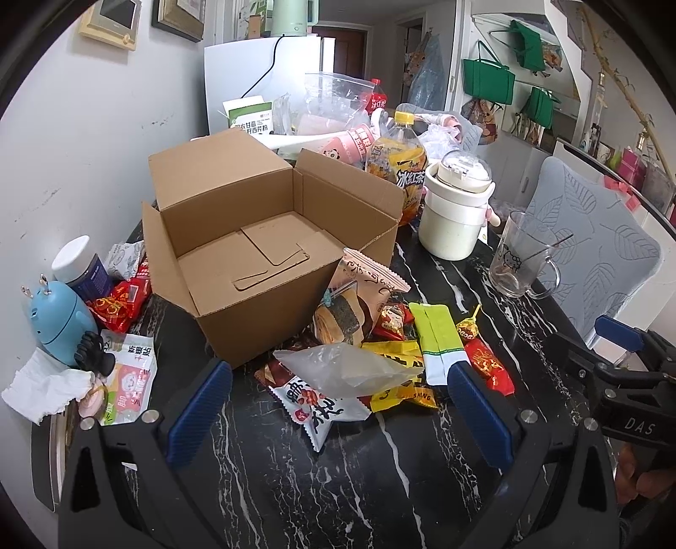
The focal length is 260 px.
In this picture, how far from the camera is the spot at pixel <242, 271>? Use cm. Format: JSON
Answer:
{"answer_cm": 33.8}
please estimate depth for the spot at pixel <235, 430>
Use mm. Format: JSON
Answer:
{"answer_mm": 194}
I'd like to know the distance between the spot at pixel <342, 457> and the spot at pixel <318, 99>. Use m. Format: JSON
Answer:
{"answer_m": 0.713}
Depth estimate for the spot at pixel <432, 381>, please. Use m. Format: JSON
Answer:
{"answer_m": 0.214}
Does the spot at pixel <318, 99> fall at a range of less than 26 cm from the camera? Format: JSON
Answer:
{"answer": false}
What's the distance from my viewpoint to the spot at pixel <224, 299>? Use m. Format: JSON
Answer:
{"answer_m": 0.301}
